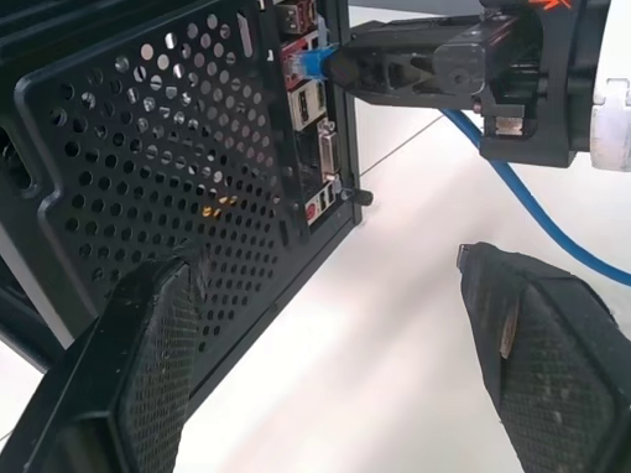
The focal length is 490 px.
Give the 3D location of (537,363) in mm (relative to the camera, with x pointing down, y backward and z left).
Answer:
(19, -74, -33)

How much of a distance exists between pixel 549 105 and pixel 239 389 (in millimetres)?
182

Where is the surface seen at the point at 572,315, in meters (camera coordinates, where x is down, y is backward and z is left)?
(0.011, -0.070, -0.036)

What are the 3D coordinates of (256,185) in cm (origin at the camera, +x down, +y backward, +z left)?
(-2.3, -22.0, 2.7)

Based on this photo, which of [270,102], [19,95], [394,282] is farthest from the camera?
[394,282]

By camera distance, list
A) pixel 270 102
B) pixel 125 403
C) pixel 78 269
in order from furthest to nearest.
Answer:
pixel 270 102 > pixel 78 269 > pixel 125 403

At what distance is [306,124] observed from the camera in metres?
0.24

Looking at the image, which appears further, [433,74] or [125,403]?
[433,74]

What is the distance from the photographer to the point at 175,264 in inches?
3.35

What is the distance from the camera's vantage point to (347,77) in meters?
0.20

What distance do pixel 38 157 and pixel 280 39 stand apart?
114mm

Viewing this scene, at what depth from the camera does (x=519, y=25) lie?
0.442ft

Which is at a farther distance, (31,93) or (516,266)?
(31,93)

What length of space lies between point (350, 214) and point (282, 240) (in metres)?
0.07

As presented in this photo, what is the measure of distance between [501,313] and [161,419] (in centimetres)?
5.8

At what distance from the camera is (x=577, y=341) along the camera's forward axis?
0.216 ft

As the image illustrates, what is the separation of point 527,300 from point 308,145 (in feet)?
0.60

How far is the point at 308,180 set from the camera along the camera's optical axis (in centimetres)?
25.6

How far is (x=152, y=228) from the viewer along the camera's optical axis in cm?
17.5

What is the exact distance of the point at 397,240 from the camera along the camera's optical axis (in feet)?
1.00

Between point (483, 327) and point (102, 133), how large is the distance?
12.3 cm

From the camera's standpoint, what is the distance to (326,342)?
0.25 metres

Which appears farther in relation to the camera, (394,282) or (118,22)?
(394,282)
